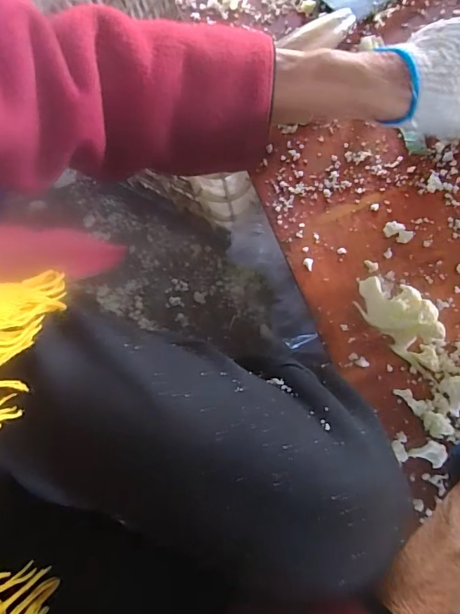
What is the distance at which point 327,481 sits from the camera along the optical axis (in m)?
0.201

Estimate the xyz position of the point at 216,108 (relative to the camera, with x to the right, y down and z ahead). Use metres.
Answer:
(-0.008, -0.124, 0.262)

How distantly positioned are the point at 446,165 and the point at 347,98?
12.0 centimetres

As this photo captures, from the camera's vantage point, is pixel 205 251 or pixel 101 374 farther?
pixel 205 251

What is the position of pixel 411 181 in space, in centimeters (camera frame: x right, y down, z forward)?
(14.6, -10.1, 32.7)

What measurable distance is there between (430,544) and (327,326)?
0.478 ft

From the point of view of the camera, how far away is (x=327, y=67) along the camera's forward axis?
250 millimetres

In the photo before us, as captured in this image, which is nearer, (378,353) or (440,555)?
(440,555)

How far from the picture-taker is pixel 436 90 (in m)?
0.245

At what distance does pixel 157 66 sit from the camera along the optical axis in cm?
24.8

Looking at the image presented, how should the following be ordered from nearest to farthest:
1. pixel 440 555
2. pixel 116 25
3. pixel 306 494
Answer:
pixel 306 494, pixel 440 555, pixel 116 25

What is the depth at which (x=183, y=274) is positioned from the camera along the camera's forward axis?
0.704 meters

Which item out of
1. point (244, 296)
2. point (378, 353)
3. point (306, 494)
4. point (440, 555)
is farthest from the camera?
point (244, 296)

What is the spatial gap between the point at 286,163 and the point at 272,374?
179 mm

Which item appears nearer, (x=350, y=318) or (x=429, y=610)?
(x=429, y=610)

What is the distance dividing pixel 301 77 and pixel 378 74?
4.7 centimetres

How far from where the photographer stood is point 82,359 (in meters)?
0.250

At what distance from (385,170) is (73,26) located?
23.7 centimetres

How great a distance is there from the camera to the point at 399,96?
25.1 centimetres

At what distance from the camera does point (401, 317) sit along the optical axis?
284 millimetres

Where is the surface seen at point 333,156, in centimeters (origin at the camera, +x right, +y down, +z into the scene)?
(8.5, -12.2, 33.6)

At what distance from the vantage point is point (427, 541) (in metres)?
0.233

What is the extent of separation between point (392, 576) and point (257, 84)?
0.289 m
